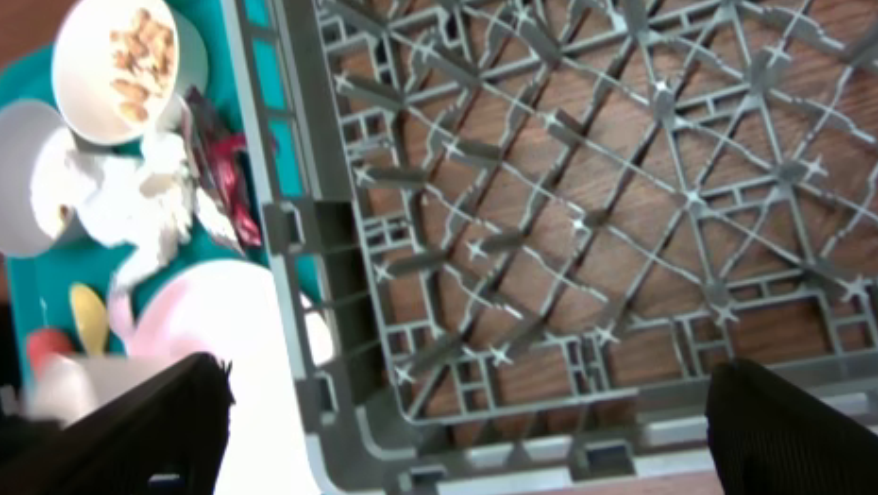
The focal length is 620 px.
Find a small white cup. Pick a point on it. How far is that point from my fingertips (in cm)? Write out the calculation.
Where the fingertips would meet: pixel (465, 387), depth ≈ 9.5 cm
Small white cup: pixel (25, 125), depth ≈ 49.3 cm
Forward = object depth - fingertip depth = 49.3 - 9.5 = 39.8 cm
Right of the fingertips ≈ -35.8 cm
Down from the fingertips ≈ -6.5 cm
Total distance = √(forward² + right² + down²) = √(39.8² + (-35.8)² + (-6.5)²) = 53.9 cm
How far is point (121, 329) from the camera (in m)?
0.47
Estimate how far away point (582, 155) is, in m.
0.37
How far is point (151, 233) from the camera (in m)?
0.44
